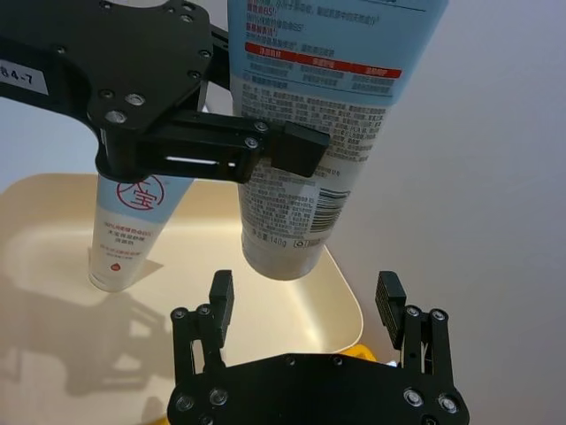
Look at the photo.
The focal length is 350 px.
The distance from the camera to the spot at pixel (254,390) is 109 millimeters.
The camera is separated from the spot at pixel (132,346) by 342 millimeters.
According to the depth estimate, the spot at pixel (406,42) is 103 millimeters from the camera.
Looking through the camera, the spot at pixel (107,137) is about 98 millimeters away.
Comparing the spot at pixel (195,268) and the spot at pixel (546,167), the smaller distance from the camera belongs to the spot at pixel (546,167).
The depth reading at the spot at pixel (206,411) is 104 millimeters.
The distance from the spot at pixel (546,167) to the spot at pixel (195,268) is 378 millimeters.
